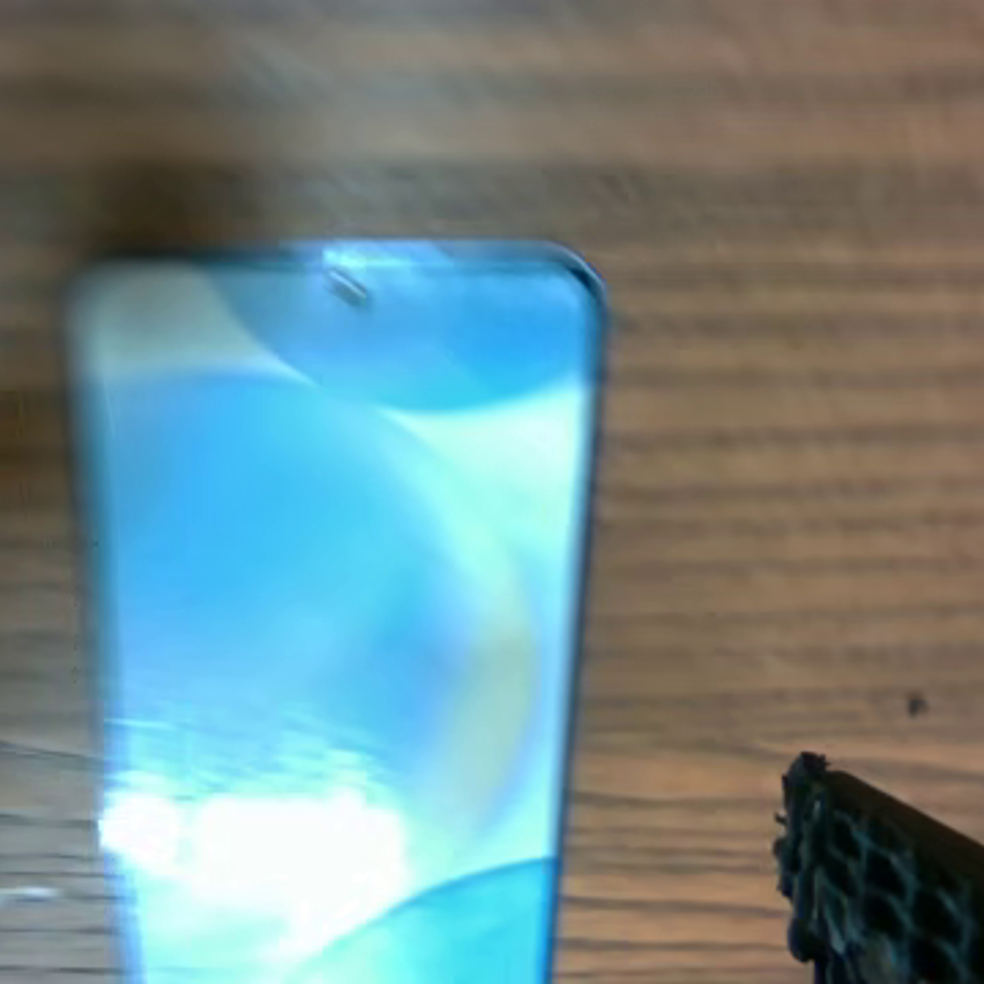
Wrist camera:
Which way, and how far, should the hand shift sideways to be centered on the phone at 332,392? Use m. Tell me briefly.
I'd say 0.004 m left.
How far ahead of the fingertips, along the gripper's axis, is the phone at 332,392? Use m. Tell me briefly.
Looks like 0.047 m.
